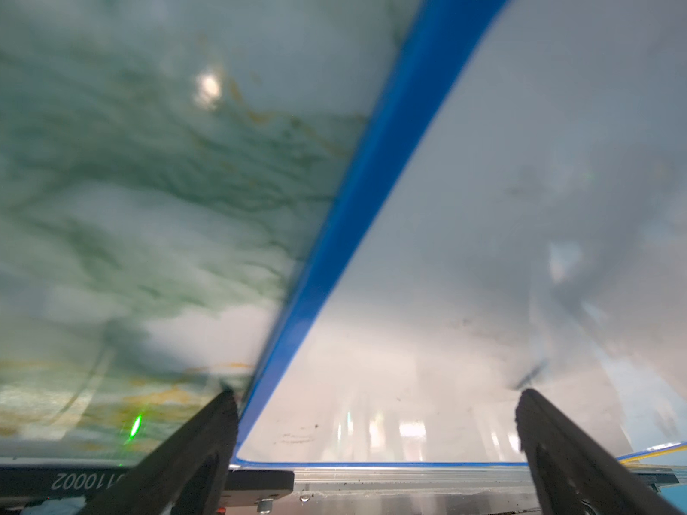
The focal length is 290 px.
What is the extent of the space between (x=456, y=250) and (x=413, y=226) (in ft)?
0.035

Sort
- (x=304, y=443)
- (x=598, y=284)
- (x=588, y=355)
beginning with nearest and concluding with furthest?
(x=598, y=284) → (x=588, y=355) → (x=304, y=443)

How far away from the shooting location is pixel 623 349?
8.4 centimetres

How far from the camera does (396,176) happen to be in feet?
0.138

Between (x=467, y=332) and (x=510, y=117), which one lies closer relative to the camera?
(x=510, y=117)

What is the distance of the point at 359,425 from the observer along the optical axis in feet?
0.422

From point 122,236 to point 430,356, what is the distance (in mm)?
76

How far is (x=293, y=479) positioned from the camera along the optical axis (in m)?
0.200

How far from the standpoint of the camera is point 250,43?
0.033m

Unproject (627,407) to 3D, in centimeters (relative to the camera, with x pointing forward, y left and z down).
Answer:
(12.4, -13.1, 6.5)

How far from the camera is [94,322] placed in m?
0.070

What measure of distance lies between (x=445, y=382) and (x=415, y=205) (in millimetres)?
74

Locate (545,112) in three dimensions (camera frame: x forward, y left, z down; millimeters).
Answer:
(35, -27, -18)

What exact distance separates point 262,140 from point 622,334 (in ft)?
0.343

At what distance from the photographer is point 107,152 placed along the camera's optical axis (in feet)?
0.135

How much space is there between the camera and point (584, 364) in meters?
0.090

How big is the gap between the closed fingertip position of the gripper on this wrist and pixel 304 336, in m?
0.041

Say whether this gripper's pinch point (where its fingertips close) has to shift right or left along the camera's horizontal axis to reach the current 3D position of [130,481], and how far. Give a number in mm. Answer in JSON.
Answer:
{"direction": "left", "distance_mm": 52}

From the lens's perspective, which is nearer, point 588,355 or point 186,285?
point 186,285

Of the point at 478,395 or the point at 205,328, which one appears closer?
the point at 205,328

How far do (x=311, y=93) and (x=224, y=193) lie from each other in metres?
0.019

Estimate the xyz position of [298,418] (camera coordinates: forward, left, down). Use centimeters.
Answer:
(11.7, 1.7, 5.9)

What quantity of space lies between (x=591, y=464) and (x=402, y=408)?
0.064m

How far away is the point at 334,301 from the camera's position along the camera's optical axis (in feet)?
0.207

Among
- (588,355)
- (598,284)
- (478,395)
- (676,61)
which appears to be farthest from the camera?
(478,395)

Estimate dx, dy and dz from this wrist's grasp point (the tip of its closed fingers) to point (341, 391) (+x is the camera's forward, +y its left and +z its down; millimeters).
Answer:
(3, 9, -4)

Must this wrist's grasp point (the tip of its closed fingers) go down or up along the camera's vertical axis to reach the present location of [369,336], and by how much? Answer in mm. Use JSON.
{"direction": "up", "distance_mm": 28}
